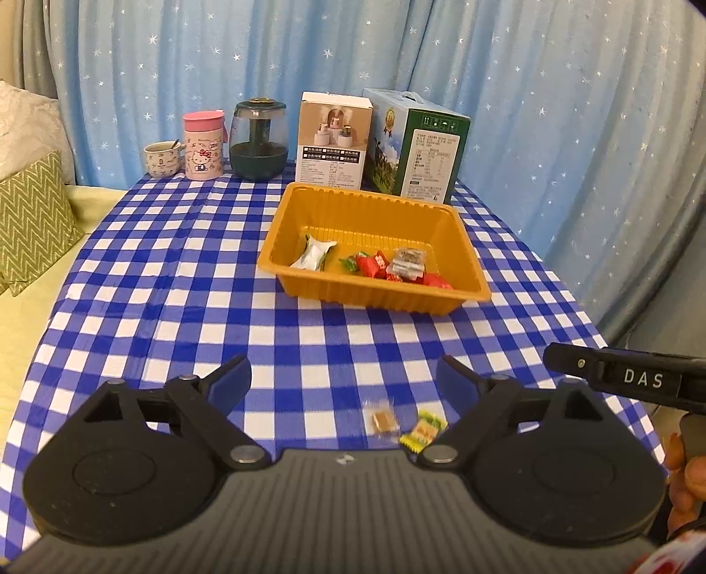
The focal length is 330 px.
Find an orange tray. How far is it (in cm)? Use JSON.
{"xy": [379, 298], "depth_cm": 39.0}
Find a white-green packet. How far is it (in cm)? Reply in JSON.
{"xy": [314, 255], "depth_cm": 43.9}
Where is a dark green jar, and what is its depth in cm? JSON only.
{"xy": [259, 139], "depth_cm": 60.6}
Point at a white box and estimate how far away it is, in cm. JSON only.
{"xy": [333, 139], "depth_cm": 58.4}
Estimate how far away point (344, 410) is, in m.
0.30
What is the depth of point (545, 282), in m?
0.51
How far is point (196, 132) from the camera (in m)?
0.57
